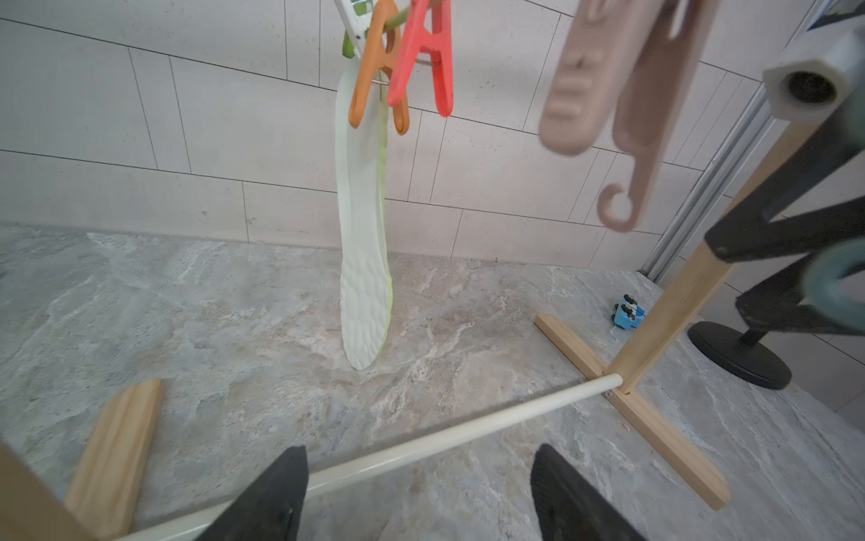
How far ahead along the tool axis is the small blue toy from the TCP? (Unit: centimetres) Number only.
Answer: 30.1
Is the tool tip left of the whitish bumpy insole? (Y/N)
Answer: N
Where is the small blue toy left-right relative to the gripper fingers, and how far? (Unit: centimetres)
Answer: 29.8 to the right
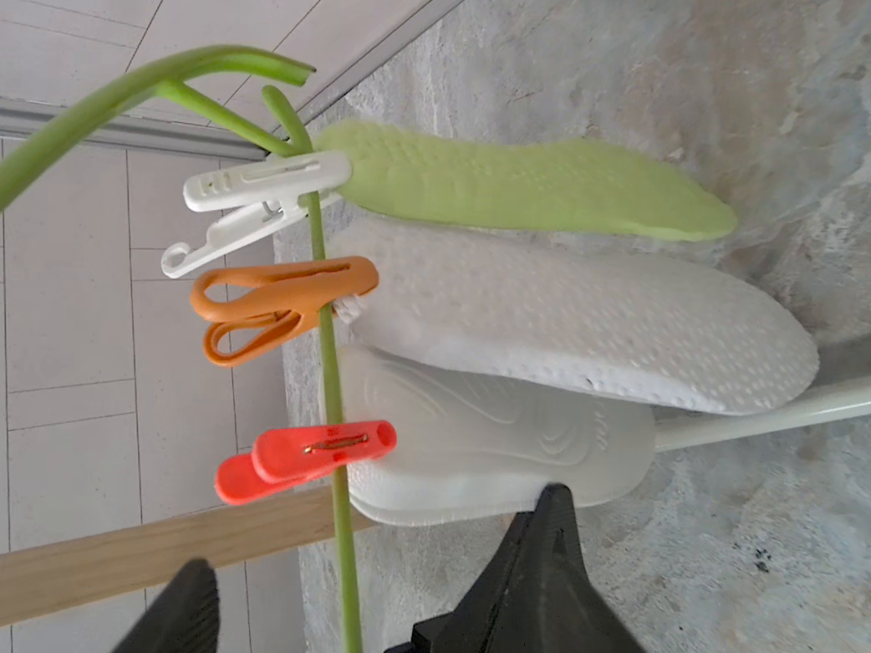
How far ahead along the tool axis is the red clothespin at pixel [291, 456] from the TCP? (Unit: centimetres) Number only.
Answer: 5.2
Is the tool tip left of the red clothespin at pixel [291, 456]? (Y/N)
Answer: N
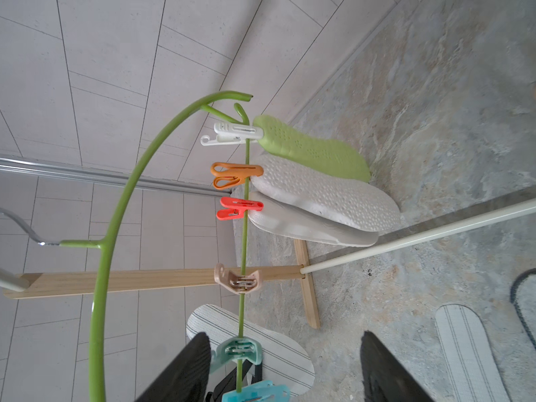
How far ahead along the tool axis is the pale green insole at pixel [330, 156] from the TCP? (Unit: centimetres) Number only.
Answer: 27.2
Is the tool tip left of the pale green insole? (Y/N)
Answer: Y
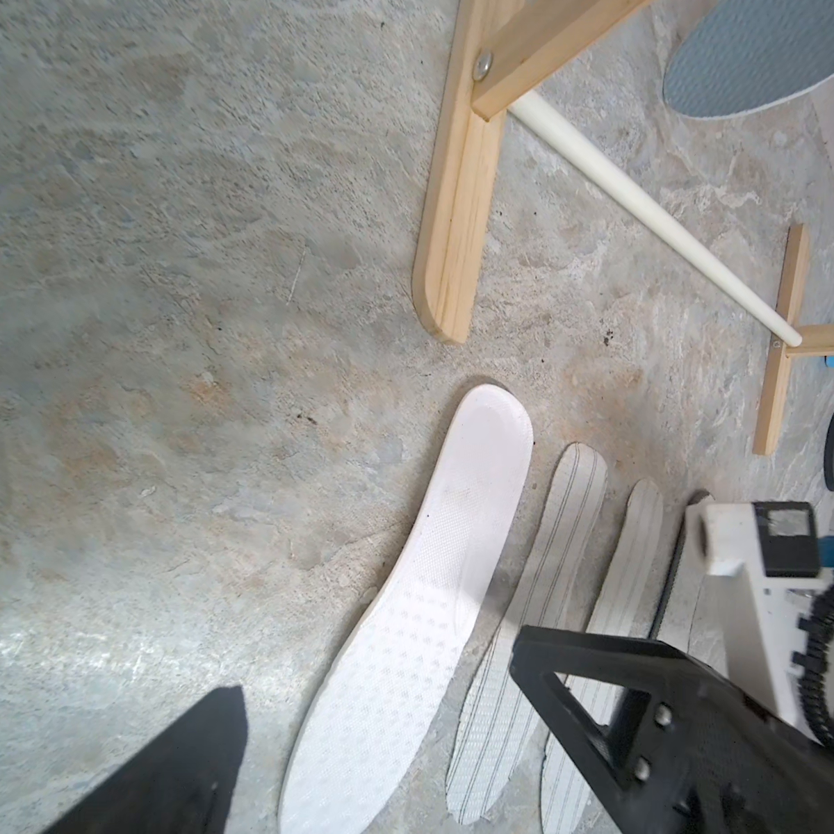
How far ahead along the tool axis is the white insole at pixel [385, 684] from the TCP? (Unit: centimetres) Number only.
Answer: 9.0
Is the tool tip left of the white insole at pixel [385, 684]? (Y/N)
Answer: N
